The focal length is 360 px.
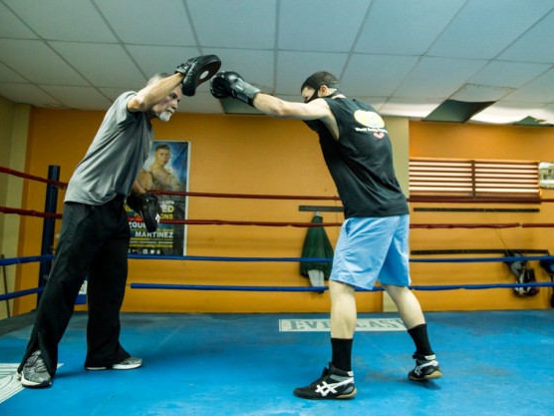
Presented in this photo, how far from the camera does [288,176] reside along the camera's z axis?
3.91 m

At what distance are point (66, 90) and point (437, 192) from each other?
399 centimetres

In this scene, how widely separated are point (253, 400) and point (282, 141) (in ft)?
10.0

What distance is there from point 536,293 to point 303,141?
3.08 meters

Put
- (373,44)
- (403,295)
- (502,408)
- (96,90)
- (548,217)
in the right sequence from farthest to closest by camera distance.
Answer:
(548,217), (96,90), (373,44), (403,295), (502,408)

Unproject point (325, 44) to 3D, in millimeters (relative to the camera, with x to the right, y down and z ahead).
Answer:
(348, -1175, 2582)

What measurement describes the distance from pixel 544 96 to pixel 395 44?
1.89m

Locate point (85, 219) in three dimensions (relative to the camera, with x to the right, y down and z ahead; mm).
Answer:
(-775, 48, 1451)

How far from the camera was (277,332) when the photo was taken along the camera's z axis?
7.82 feet

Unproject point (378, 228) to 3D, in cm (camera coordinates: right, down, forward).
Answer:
(38, 8, 136)

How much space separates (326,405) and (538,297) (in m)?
3.96

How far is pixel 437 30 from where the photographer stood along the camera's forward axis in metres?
2.39

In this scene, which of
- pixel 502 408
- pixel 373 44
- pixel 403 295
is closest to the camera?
pixel 502 408

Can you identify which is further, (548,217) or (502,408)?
(548,217)

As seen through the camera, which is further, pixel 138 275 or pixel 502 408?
pixel 138 275

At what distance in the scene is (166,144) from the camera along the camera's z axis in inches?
151

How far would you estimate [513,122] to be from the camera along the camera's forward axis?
4113 mm

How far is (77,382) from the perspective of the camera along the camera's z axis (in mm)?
1384

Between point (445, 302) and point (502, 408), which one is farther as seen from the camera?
point (445, 302)

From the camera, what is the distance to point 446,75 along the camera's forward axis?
119 inches

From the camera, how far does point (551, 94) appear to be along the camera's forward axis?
3.35m

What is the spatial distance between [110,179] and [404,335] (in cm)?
191

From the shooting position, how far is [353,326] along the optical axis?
4.34ft
